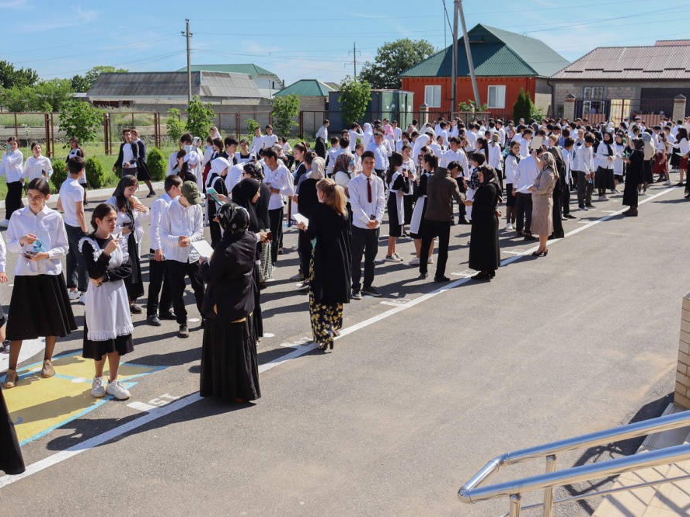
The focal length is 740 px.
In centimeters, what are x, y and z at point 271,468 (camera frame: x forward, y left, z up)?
(562, 56, -159)

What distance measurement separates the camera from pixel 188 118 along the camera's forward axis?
94.0 ft

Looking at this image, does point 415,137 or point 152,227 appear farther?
point 415,137

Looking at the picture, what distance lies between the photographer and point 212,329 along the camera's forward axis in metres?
6.73

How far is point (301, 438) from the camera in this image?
6.13m

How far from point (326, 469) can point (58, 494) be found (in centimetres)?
193

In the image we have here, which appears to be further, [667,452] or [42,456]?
[42,456]

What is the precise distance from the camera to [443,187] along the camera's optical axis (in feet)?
37.1

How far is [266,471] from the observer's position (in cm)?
556

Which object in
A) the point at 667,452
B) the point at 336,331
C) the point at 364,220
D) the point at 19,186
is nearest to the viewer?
the point at 667,452

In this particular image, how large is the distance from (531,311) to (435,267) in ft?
9.28

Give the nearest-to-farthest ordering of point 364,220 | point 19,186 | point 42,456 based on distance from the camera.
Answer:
point 42,456, point 364,220, point 19,186

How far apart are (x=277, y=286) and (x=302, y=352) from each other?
9.84ft

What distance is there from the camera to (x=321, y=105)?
52.4m

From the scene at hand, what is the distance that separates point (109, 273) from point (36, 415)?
1.41m

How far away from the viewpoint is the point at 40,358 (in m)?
8.03

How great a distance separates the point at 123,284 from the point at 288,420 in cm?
202

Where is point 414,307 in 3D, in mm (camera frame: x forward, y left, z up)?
(10207, -955, -678)

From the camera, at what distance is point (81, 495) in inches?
204

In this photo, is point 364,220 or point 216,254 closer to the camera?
point 216,254

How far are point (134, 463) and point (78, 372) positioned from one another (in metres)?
2.30

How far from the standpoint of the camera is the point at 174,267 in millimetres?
8986

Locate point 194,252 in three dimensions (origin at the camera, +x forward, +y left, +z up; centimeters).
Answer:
(895, 182, 7)
